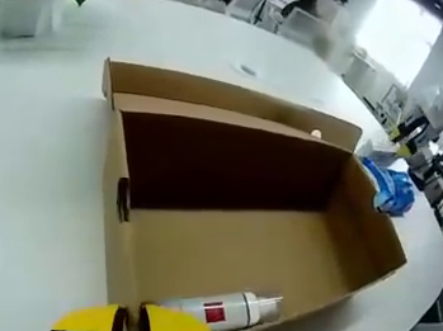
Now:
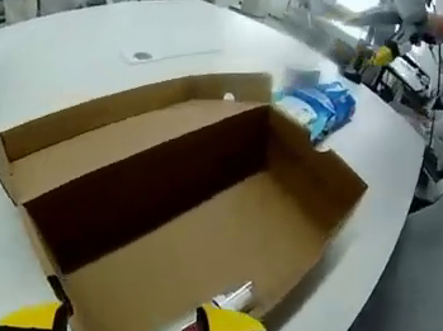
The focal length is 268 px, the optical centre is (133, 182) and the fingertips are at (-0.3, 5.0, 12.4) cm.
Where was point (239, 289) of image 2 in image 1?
[270, 298]
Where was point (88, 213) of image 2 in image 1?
[167, 158]
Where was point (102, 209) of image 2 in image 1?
[180, 162]
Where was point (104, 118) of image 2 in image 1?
[201, 98]
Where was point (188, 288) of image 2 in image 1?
[224, 273]
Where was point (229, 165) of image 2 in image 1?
[295, 191]
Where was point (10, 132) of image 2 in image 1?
[117, 64]
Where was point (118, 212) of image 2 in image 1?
[191, 174]
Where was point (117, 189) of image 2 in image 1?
[202, 150]
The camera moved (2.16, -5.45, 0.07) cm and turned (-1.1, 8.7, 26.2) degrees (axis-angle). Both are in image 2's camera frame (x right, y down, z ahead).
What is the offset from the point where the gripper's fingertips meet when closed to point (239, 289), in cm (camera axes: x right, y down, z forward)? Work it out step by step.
Match in image 1: (270, 298)
Lens distortion: too large to triangulate
Depth by eye ≈ 20.6 cm
Right of the camera ≈ 9.2 cm
Down from the camera ≈ 9.3 cm
Offset = (right, down, depth) − fingertips = (9.2, 9.3, 20.6) − (-0.3, 5.0, 12.4) = (9.5, 4.3, 8.2) cm
Is that point where the fingertips would close? no
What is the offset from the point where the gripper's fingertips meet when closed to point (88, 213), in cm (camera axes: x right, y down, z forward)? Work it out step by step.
Match in image 1: (167, 158)
Lens distortion: small
With the camera's turn undone = (167, 158) rotated by (1.1, -8.7, -26.2) degrees = (112, 150)
Shift in y = 150 − 213 = -63 px
Pixels from centre = 150 − 182 = -32 px
Depth = (focal length × move down − pixels from centre × move ahead) ÷ shift = (268 × (-5.45) − (-32) × 0.07) ÷ (-63) = (-1460.6 − (-2.24)) ÷ (-63) = -1458.36 ÷ (-63) = 23.1 cm
Right of the camera = (x − centre x) × depth ÷ focal length = (88 − 133) × 23.1 ÷ 268 = -3.9 cm
Down from the camera = (y − centre y) × depth ÷ focal length = (213 − 182) × 23.1 ÷ 268 = 2.7 cm
Offset = (right, down, depth) − fingertips = (-3.9, 2.7, 23.1) − (-0.3, 5.0, 12.4) = (-3.6, -2.3, 10.7) cm
Is that point where the fingertips would close? no
